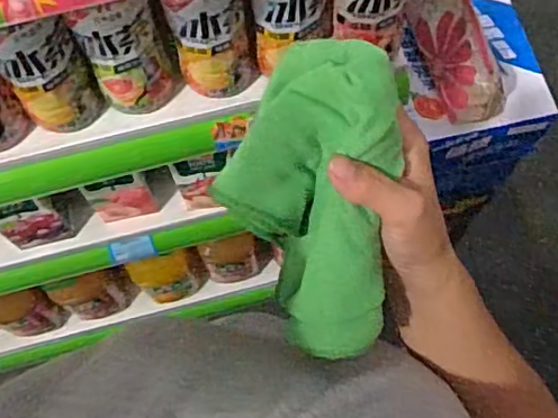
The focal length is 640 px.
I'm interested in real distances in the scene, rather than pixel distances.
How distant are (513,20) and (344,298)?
81.6cm

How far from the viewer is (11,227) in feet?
3.203

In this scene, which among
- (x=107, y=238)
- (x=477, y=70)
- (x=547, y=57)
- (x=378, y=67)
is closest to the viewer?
(x=378, y=67)

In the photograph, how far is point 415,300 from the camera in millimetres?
394

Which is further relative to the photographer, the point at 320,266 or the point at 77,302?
the point at 77,302

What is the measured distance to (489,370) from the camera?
0.414 m

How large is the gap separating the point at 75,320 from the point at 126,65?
0.826 meters

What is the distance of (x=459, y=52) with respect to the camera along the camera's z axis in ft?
3.005

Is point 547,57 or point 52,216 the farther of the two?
point 547,57

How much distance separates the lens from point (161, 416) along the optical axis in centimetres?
29.6

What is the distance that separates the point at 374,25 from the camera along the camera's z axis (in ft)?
2.199

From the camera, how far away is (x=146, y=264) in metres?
1.201

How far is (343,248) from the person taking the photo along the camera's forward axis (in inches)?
13.67

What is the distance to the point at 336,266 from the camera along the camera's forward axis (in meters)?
0.350

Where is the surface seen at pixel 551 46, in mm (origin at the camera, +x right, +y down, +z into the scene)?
(931, -555, 2168)

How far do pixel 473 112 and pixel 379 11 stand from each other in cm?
32.6

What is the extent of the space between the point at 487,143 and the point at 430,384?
69.2cm

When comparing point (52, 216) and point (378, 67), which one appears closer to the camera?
point (378, 67)

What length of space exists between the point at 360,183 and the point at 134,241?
812 millimetres

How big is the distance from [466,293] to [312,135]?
5.45 inches

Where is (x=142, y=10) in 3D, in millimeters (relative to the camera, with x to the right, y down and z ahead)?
(-132, -191, 611)

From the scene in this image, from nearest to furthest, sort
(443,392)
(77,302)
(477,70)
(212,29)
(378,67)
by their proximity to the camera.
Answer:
(378,67) < (443,392) < (212,29) < (477,70) < (77,302)

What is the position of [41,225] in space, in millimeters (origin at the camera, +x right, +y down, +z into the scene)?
(-371, 25, 992)
